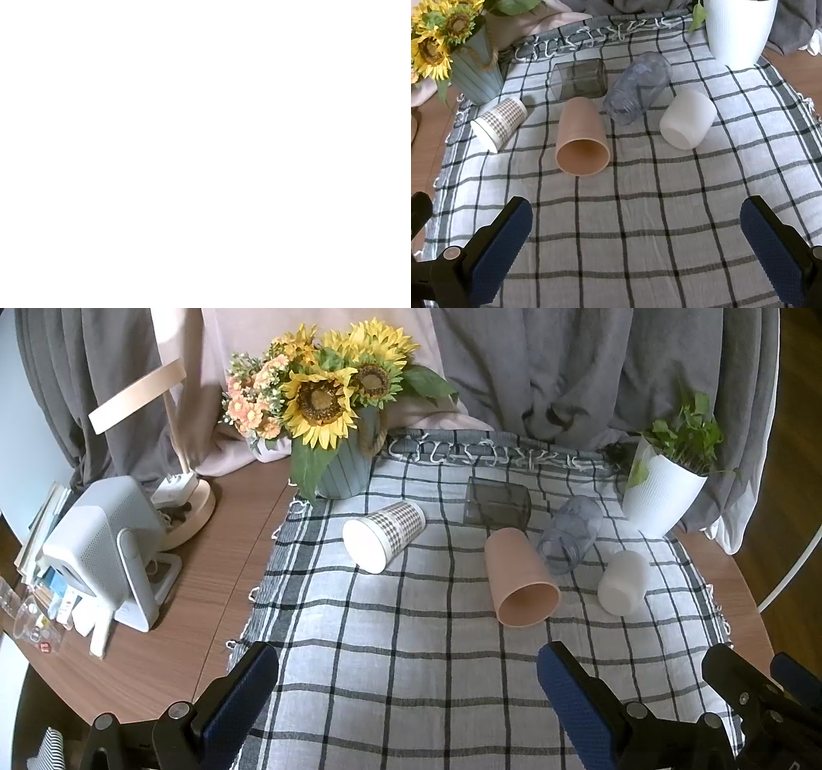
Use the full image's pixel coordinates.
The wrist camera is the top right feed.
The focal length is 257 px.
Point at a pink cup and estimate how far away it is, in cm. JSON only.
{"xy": [582, 136], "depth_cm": 31.8}
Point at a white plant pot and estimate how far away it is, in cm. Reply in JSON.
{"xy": [741, 32], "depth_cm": 40.1}
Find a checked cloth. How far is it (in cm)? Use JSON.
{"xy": [653, 235], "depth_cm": 30.1}
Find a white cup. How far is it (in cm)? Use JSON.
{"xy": [689, 120], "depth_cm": 33.7}
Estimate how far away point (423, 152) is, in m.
0.46
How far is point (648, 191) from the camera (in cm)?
34.0
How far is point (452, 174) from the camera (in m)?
0.40
